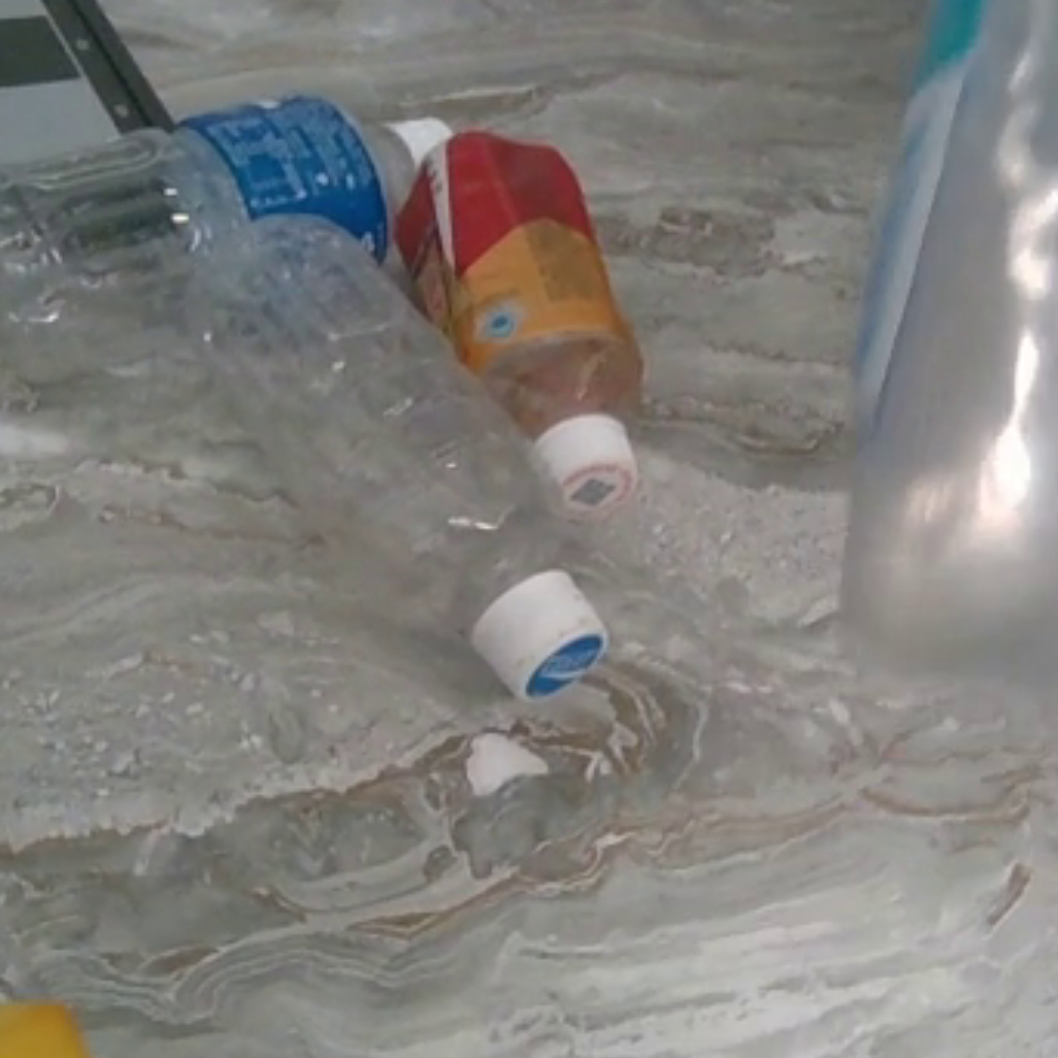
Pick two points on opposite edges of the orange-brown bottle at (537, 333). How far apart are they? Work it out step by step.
Real span ≈ 13.5 cm
Edge pixels: (455, 136), (612, 513)
Span in pixels = √((612 - 455)² + (513 - 136)²) = 408 px
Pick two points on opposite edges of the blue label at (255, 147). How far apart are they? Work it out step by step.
Real span ≈ 6.3 cm
Edge pixels: (183, 124), (386, 190)
Span in pixels = √((386 - 183)² + (190 - 124)²) = 213 px
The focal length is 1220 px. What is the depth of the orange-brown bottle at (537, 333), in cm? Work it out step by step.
Distance from the camera = focal length · real span / span in pixels = 1220 · 13.5 / 408 = 40.4 cm
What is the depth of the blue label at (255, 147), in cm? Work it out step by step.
Distance from the camera = focal length · real span / span in pixels = 1220 · 6.3 / 213 = 36.1 cm
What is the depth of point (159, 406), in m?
0.380
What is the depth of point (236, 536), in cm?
35.8
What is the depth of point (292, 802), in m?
0.313
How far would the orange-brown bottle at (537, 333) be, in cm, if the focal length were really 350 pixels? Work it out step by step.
Distance from the camera = focal length · real span / span in pixels = 350 · 13.5 / 408 = 11.6 cm
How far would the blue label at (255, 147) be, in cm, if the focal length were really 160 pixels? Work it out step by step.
Distance from the camera = focal length · real span / span in pixels = 160 · 6.3 / 213 = 4.7 cm
